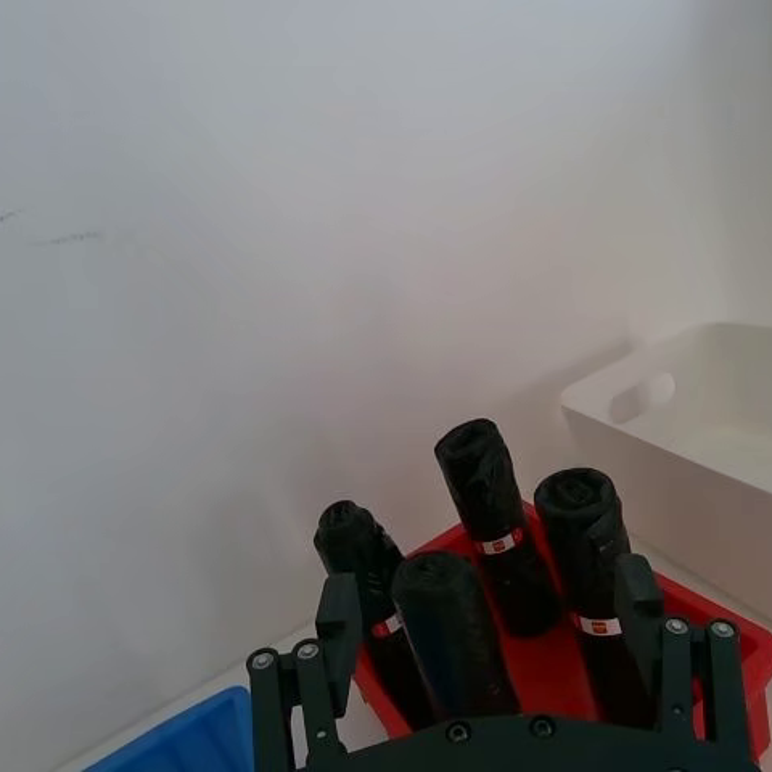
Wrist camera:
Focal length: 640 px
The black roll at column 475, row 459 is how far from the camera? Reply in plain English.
It's 15.4 inches away.
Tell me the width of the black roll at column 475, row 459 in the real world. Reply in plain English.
That'd be about 1.5 inches.
